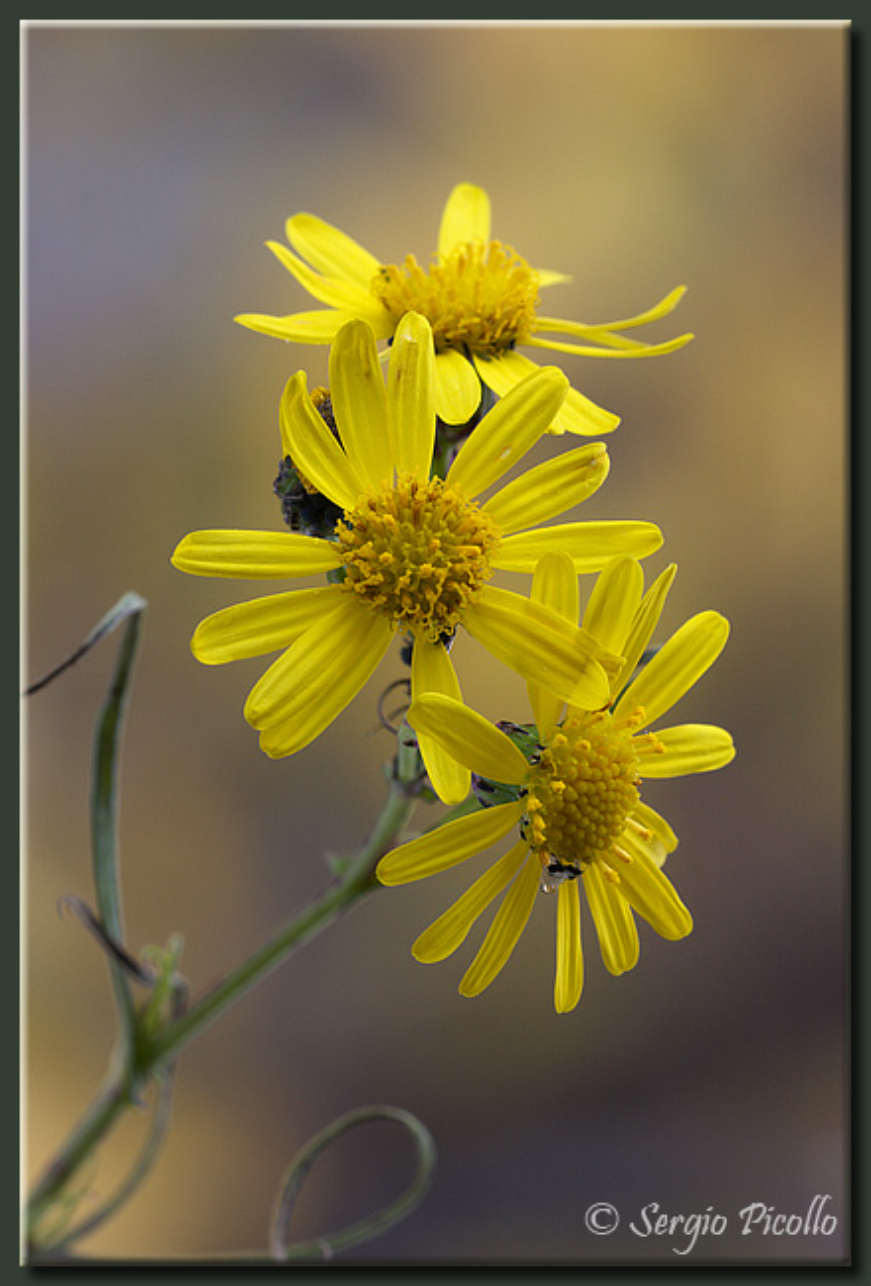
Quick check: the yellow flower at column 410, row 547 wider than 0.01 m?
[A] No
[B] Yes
[B]
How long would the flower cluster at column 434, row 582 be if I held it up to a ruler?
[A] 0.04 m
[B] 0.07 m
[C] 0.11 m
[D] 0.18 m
[A]
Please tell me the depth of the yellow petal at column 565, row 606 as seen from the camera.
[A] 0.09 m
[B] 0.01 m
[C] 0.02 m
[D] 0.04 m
[A]
